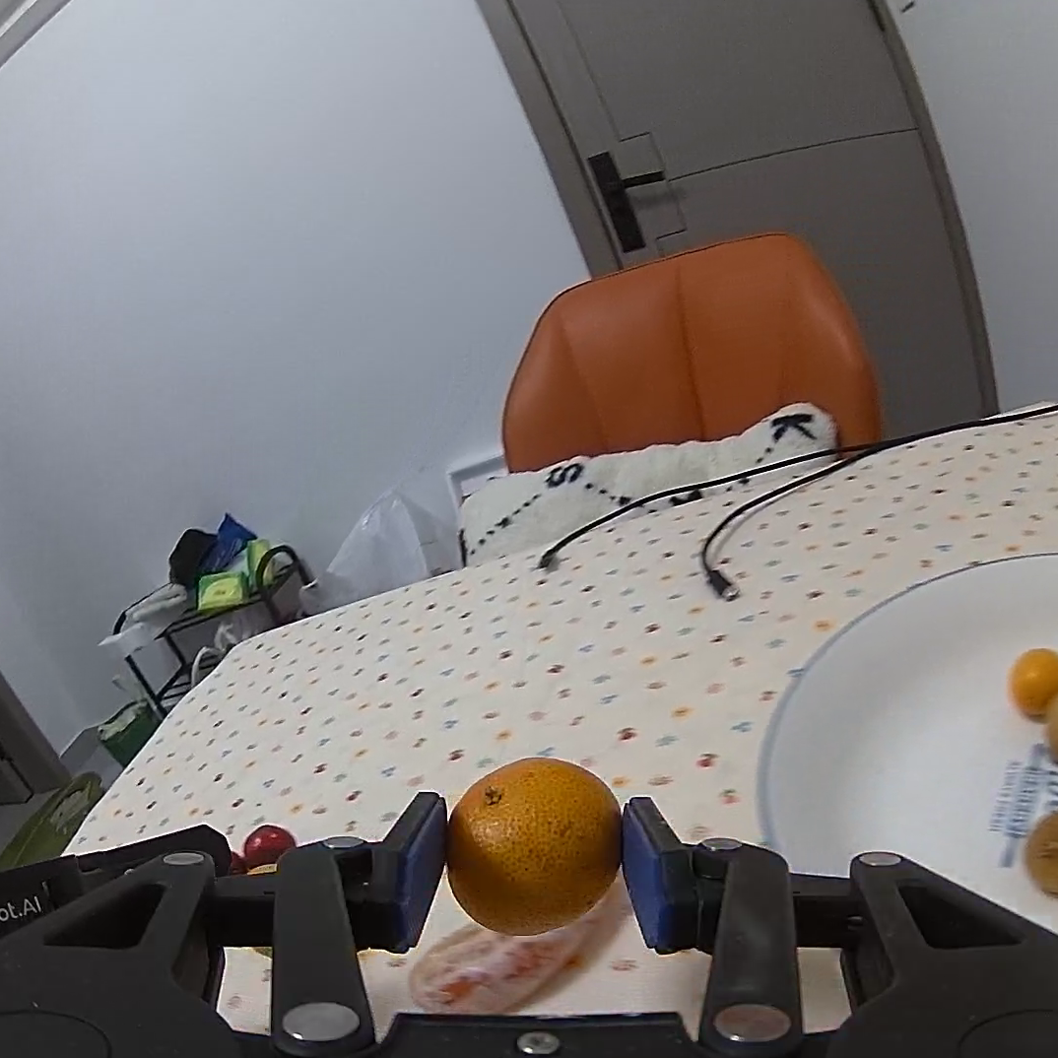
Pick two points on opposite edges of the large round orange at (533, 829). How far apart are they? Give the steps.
Real size ≈ 3.3 cm
Edge pixels: (533, 759), (533, 934)
Size in pixels = 934 - 759 = 175 px
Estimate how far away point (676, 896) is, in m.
0.097
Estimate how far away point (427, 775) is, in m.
0.350
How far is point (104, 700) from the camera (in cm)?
241.7
